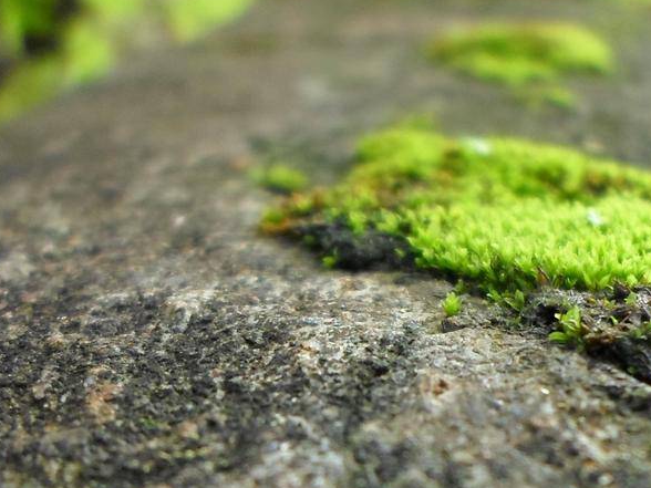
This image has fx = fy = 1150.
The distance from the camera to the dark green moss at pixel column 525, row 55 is 22 cm.
